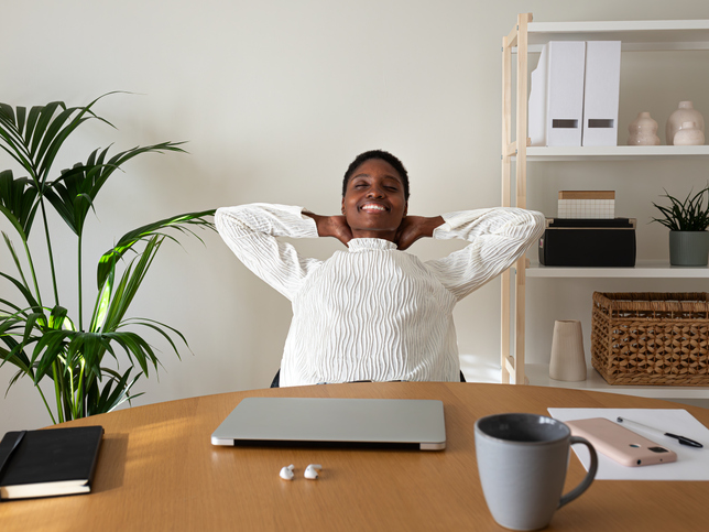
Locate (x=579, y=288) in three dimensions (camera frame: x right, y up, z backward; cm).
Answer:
(84, -8, -229)

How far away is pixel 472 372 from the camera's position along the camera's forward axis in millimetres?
2329

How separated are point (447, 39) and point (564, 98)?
56cm

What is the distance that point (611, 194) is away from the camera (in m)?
1.96

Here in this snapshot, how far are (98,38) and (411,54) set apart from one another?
1.11 metres

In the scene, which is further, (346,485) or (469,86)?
(469,86)

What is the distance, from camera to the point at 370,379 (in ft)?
4.27

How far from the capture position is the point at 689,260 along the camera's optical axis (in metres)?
1.95

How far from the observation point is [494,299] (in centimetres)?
230

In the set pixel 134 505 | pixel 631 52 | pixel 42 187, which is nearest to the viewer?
pixel 134 505

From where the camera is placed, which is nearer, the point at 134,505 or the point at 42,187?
the point at 134,505

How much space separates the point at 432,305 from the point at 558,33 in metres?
1.01

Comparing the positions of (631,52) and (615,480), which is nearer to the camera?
(615,480)

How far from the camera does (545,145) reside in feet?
6.16

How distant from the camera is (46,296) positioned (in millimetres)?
2272

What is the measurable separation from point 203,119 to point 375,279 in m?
1.17

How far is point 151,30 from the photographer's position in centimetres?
219

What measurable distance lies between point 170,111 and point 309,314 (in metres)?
1.19

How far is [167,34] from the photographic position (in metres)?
2.20

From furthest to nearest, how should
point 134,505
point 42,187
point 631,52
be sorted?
1. point 631,52
2. point 42,187
3. point 134,505

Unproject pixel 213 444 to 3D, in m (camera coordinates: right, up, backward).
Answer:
(-0.16, -0.20, -0.70)

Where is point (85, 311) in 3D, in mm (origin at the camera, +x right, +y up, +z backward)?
(-989, -166, -2273)

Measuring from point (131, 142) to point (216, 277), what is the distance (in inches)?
22.4
